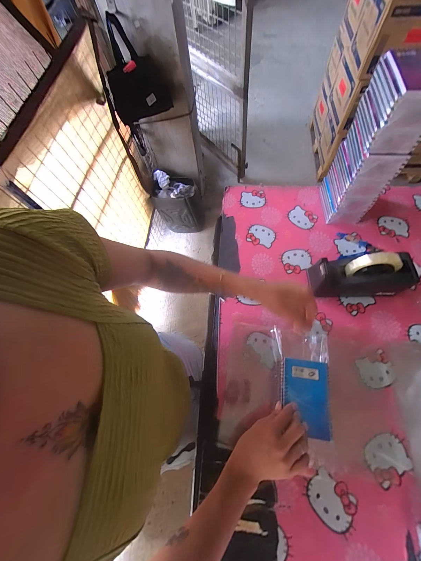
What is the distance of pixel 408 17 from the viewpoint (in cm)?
106.0

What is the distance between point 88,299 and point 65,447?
12.4 centimetres

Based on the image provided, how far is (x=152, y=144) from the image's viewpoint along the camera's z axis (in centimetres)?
140.4

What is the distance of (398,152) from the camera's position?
44.2cm

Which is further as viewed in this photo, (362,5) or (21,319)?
(362,5)

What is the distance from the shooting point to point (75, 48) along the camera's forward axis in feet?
2.70

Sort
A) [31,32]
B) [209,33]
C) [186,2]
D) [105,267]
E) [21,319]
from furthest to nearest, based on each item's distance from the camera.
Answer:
[186,2] → [209,33] → [31,32] → [105,267] → [21,319]

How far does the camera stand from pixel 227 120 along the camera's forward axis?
1.96m

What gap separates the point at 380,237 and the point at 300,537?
0.69 metres

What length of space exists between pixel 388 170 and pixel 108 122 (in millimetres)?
1139

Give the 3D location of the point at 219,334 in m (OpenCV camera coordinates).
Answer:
(0.022, 0.129, 0.553)

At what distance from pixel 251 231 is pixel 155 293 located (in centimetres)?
107.4

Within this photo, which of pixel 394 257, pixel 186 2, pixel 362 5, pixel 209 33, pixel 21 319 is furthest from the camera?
pixel 186 2

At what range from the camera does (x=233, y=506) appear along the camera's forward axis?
0.35 m

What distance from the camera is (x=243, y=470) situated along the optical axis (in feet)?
1.20

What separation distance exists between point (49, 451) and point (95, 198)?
1.04 meters

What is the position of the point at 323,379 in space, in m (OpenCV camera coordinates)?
(0.221, 0.192, 0.442)

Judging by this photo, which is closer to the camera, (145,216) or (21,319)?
(21,319)

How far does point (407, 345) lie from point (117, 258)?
63.9cm

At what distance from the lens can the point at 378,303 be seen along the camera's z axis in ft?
1.80

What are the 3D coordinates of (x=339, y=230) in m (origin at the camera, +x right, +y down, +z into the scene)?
(0.378, -0.147, 0.646)

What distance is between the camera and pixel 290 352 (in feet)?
1.71

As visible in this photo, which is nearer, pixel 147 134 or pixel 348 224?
pixel 348 224
